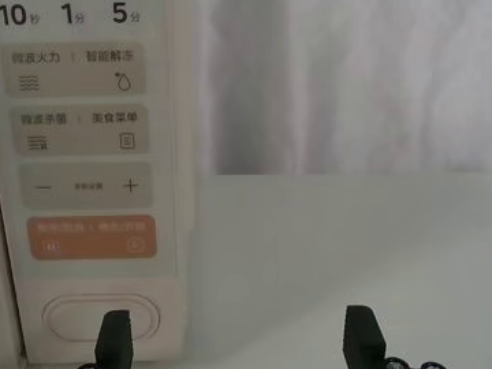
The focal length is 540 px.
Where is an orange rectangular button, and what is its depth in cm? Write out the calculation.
Pixel: (96, 237)
Endpoints: (29, 238), (155, 236)
Size in the image = √((155 − 29)² + (238 − 236)²) = 126 px
Real size ≈ 5.8 cm
Distance = focal length × real size / size in the image = 540 × 5.8 / 126 = 24.9 cm
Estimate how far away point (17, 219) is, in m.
0.245
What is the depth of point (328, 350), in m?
0.304
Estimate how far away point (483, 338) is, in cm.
31.2
